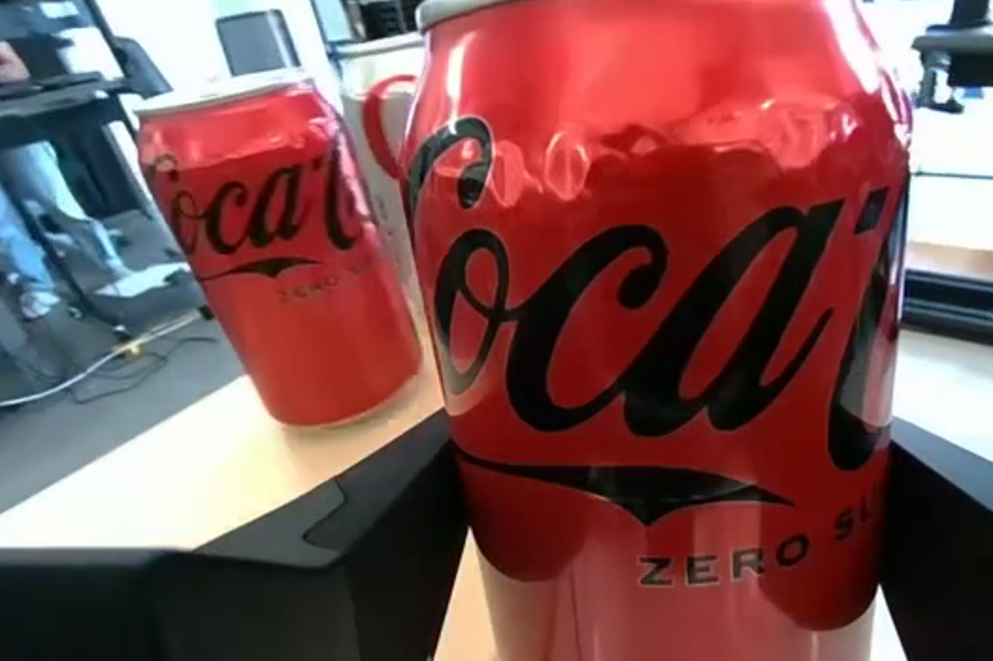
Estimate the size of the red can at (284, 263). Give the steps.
True size ≈ 12.1 cm
Endpoints: (219, 85), (342, 421)
Size in the image = sqrt((342 - 219)^2 + (421 - 85)^2) = 358 px
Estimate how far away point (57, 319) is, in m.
2.711
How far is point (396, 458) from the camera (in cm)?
8.2
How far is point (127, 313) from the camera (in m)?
2.578
